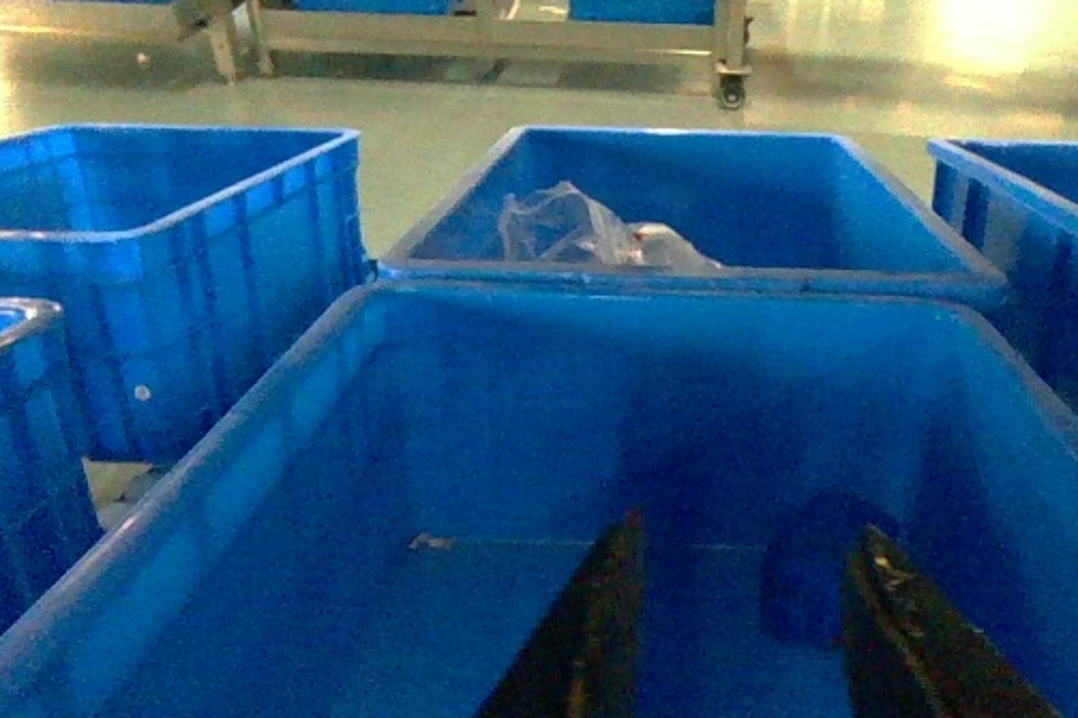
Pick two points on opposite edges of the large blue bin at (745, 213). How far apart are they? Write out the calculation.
True size: about 33.9 cm
Edge pixels: (448, 197), (942, 224)
Apparent size = sqrt((942 - 448)^2 + (224 - 197)^2) = 495 px
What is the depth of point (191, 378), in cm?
58.3
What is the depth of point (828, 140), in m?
0.876
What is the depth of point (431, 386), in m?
0.462
